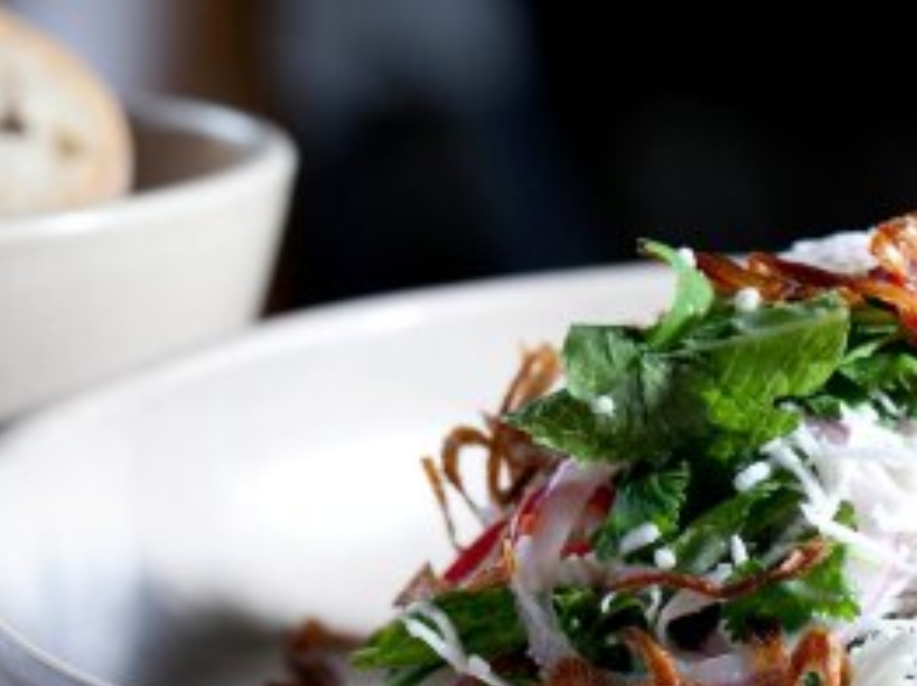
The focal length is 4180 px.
Q: i need the depth for the salad
A: About 0.475 meters.
Q: Estimate the distance between the camera and the surface at (246,351).
A: About 0.579 meters.
Q: Nearer to camera: the surface at (299,663), or the surface at (803,561)?
A: The surface at (803,561).
Q: In this photo, does the dark leafy green near (687,376) lie less than 0.3 meters from the point the shot was taken from?
A: No.
Q: How far is the surface at (677,369) from where the picture was taken?
A: About 0.484 meters.
